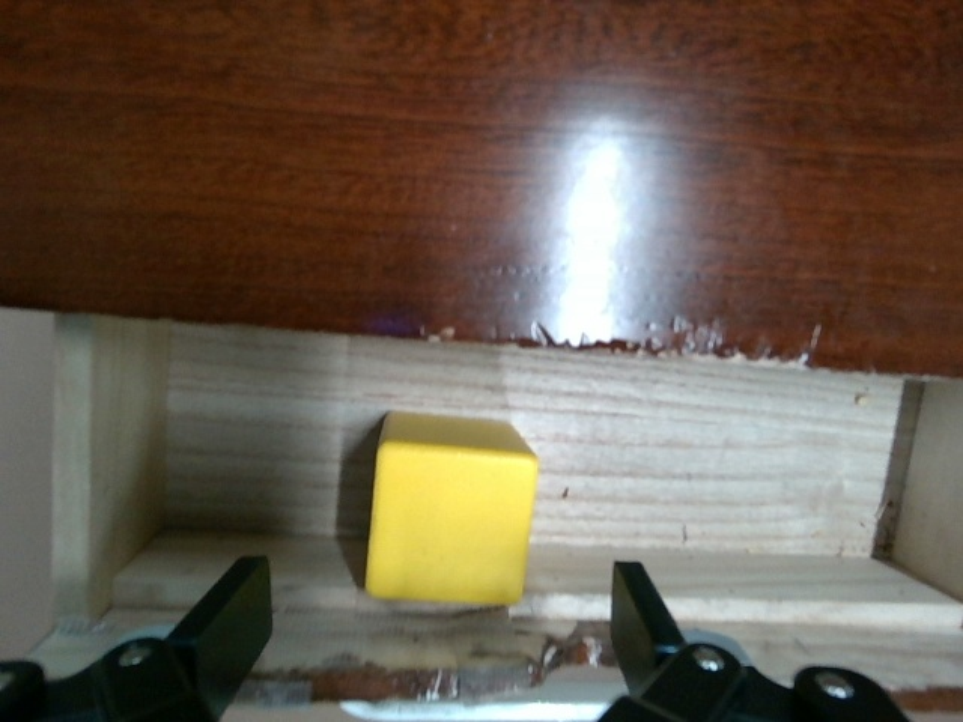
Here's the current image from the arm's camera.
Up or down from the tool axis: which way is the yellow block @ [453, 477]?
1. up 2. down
1
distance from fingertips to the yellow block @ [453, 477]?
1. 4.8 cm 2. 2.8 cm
2
